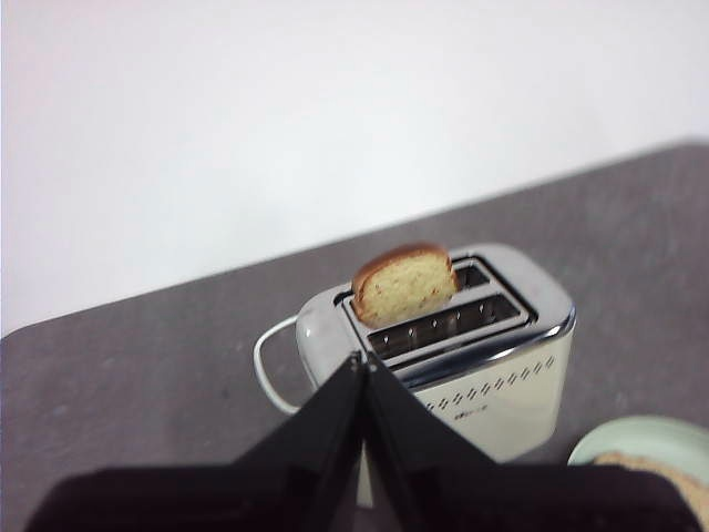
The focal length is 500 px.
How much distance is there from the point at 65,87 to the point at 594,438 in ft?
2.561

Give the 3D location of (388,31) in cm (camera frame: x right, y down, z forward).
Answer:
(3.9, -36.1, 77.5)

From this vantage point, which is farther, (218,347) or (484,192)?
(484,192)

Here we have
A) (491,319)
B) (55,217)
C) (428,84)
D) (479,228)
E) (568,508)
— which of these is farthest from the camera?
(479,228)

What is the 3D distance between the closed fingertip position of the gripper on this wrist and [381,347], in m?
0.321

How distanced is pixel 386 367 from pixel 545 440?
49.0cm

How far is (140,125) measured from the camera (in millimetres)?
728

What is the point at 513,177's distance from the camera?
1011mm

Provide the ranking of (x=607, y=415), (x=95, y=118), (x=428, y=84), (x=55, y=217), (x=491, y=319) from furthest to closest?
(x=428, y=84) → (x=55, y=217) → (x=95, y=118) → (x=607, y=415) → (x=491, y=319)

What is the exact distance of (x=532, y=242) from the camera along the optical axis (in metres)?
0.861

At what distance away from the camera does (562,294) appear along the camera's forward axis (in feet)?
1.573

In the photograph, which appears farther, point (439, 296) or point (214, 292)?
point (214, 292)

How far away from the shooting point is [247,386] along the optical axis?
2.199 feet

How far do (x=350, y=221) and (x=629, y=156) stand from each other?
62.4 cm

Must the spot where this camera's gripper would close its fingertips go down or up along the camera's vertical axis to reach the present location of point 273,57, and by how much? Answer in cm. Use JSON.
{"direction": "up", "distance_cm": 33.4}

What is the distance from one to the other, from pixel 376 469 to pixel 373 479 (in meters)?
0.017

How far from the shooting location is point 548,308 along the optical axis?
0.465 meters

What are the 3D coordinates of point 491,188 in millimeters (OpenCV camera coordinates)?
(257, -155, 1006)

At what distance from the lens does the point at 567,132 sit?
996mm

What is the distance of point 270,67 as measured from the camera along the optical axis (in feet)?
2.443

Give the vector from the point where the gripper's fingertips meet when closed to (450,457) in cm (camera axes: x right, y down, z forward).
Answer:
(1.4, 0.3, -5.3)

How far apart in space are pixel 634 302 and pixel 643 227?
0.207 metres

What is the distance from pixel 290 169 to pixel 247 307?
9.45 inches

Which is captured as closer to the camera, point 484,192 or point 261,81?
point 261,81

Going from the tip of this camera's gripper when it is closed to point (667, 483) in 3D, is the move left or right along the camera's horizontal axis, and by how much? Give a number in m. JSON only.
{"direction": "right", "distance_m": 0.034}

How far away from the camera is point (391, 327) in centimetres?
46.8

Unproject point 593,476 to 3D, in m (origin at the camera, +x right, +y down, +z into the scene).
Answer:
(0.025, 0.023, 0.056)
